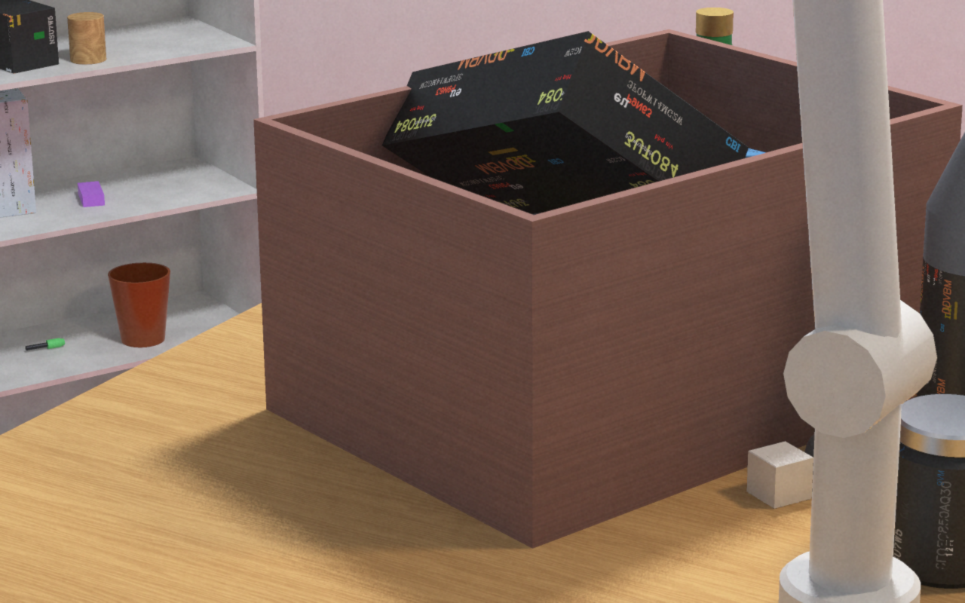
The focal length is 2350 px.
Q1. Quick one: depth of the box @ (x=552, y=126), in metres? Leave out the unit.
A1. 1.56

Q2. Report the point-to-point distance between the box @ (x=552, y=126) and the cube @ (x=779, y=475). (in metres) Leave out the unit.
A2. 0.28

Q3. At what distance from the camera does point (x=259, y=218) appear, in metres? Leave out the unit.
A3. 1.67

